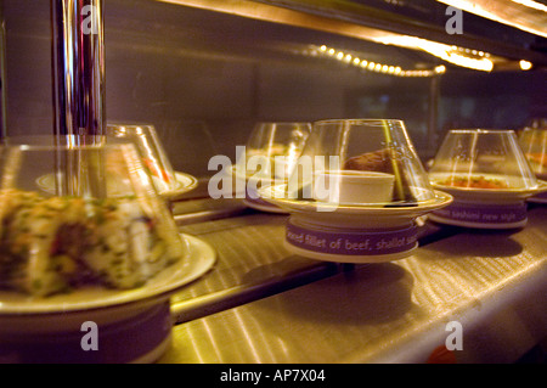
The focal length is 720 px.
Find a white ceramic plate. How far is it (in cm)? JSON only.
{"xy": [351, 208], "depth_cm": 55.8}
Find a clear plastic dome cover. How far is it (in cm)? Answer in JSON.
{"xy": [360, 166], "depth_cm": 61.9}
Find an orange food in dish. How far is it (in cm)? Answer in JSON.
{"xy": [474, 183], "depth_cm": 77.2}
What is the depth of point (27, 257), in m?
0.445
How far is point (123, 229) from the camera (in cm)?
46.4
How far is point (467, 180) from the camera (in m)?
0.780
